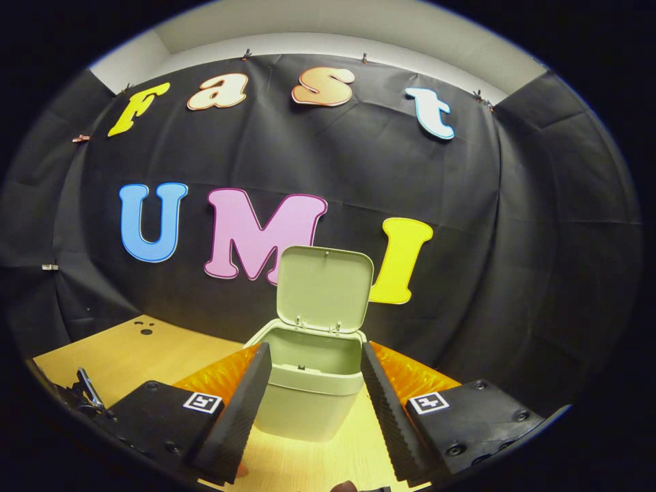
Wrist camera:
Q: For this image, determine the depth of the spot at 274,244. Tell me briefly.
A: The spot at 274,244 sits about 58.9 cm away.
Q: how far away is the bin near 309,389 from the camera in this shot
Tell me briefly.
A: I'd estimate 23.0 cm.
Q: Give me the depth of the spot at 461,170. Tell me briefly.
A: 57.9 cm from the camera.
Q: Can you see whether the spot at 166,272 or the spot at 292,281 is farther from the camera? Tell me briefly.
A: The farther one is the spot at 166,272.
Q: How far is the spot at 232,219 from where the picture was taken? Tell me briefly.
A: It's 57.3 cm away.
Q: Checking: how far is the spot at 438,175 from my camera right now? Tell me briefly.
A: Depth: 57.9 cm.
Q: What's the z-distance of the spot at 331,403 from the camera? Tell me briefly.
A: That's 22.8 cm.
Q: Taking depth into account, what's the distance between the spot at 274,244 and the spot at 331,403? Tell me briefly.
A: Around 46.5 cm, point to point.
